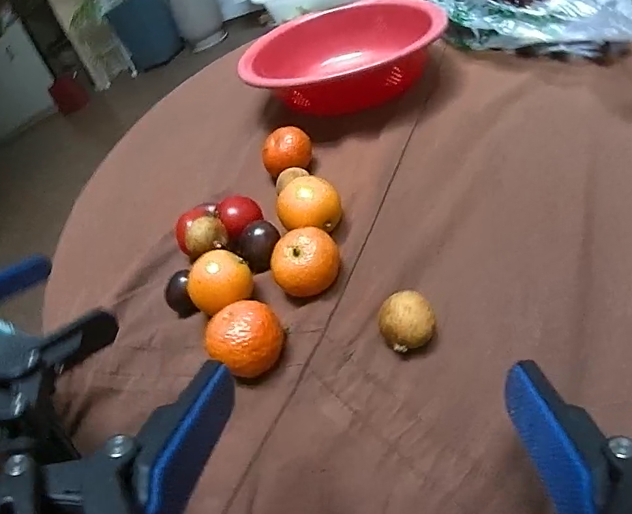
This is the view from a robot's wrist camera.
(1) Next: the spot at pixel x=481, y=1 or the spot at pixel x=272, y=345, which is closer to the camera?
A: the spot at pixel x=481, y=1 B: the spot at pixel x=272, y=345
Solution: B: the spot at pixel x=272, y=345
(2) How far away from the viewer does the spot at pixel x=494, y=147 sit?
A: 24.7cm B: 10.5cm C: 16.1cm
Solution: A: 24.7cm
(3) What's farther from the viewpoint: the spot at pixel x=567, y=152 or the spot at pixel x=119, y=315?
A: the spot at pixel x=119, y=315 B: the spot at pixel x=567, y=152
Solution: A: the spot at pixel x=119, y=315
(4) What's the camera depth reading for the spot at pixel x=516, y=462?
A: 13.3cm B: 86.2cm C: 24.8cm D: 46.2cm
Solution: A: 13.3cm
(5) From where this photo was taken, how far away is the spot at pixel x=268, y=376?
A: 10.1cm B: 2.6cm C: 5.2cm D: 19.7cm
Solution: D: 19.7cm
